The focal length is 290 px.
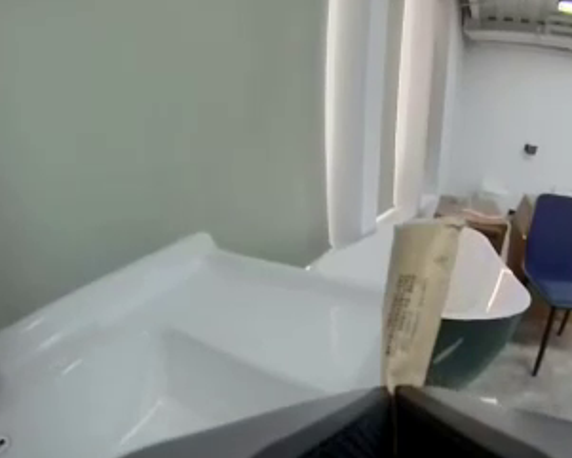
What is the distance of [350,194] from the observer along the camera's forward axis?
130.7cm

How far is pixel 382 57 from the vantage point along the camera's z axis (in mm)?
1194

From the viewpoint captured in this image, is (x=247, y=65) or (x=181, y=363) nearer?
(x=181, y=363)

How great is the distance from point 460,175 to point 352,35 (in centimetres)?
336.1

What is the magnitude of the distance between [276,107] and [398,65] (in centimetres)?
136.4

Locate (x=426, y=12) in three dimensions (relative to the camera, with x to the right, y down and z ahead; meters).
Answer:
(0.890, -1.634, 1.664)

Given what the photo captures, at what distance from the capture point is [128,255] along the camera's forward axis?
661 millimetres

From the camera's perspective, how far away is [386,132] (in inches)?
72.52

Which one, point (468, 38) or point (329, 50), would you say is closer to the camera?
point (329, 50)

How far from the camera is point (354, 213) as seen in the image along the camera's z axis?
1.324 meters

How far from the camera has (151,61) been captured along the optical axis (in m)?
0.624

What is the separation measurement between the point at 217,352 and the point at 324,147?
3.523 ft

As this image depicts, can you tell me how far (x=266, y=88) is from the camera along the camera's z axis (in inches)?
36.75

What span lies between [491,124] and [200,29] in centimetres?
398.4

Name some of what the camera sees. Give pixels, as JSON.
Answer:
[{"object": "flat beige packet", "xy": [417, 301]}]

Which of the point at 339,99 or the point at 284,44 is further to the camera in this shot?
the point at 339,99

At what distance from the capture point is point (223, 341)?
0.399 metres

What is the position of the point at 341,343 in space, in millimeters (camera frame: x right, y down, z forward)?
(67, 151, 358)
